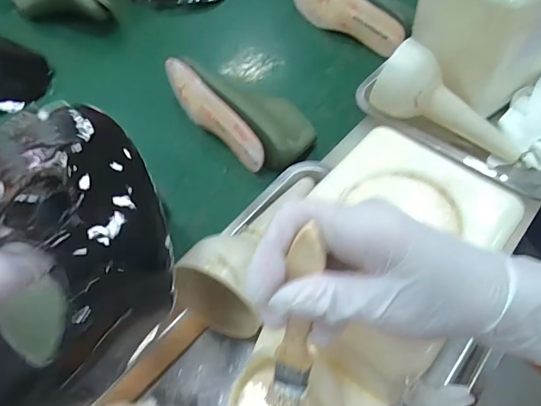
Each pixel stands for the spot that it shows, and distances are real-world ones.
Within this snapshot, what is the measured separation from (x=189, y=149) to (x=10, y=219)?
1.209 ft

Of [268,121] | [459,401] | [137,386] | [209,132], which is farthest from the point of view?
[209,132]

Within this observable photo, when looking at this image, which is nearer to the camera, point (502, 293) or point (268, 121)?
point (502, 293)

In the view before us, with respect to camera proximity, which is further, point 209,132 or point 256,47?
point 256,47

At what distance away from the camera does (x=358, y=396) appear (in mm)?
289

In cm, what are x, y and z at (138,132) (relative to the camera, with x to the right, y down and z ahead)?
(-20.0, -10.8, 64.8)

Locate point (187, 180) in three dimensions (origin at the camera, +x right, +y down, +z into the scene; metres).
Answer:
(-0.115, -0.031, 0.580)

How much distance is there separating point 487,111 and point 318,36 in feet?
1.128

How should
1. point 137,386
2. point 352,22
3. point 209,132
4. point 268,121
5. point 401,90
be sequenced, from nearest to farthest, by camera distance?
1. point 137,386
2. point 401,90
3. point 268,121
4. point 209,132
5. point 352,22

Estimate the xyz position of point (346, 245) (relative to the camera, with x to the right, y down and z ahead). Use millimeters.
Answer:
(33, 19, 166)

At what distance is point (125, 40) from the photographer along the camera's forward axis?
2.489 feet

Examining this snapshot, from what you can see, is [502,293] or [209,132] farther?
[209,132]

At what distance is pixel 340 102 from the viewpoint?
2.021ft

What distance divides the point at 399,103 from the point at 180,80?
1.041ft

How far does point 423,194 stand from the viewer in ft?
0.846

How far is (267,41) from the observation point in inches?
28.09

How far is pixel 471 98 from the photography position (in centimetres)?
46.3

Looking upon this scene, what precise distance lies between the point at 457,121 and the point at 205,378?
396mm

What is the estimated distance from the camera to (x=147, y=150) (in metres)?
0.628

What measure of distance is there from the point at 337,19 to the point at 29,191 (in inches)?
22.95

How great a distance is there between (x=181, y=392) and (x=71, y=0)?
664mm

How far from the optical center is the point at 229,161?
1.904ft

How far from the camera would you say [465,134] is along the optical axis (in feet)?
1.469
